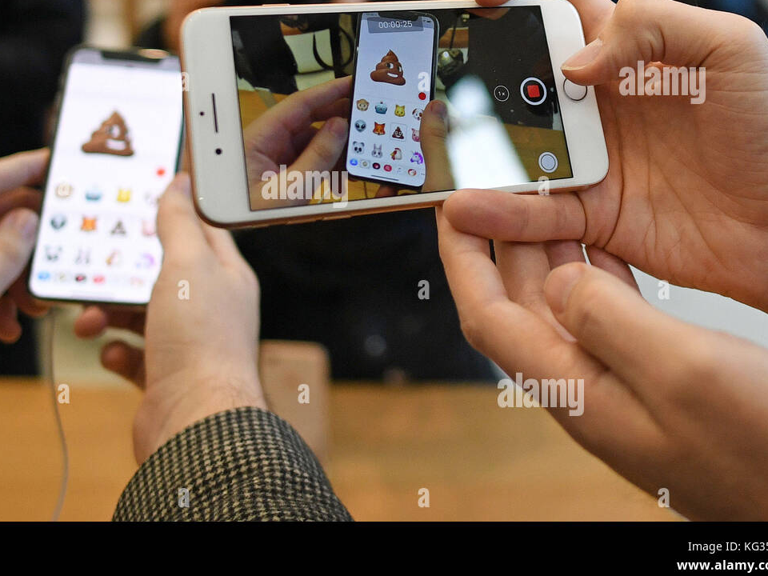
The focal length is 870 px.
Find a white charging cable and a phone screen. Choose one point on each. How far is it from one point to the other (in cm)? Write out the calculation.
White charging cable: at (56, 406), depth: about 45.3 cm
Phone screen: at (394, 103), depth: about 33.2 cm
Difference across the image: about 21.6 cm
Depth difference = 45.3 - 33.2 = 12.1 cm
Total distance = sqrt(difference across the image^2 + depth difference^2) = sqrt(21.6^2 + 12.1^2) = 24.8 cm
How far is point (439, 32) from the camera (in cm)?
33.5
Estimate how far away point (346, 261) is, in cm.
53.3
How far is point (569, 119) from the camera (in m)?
0.342
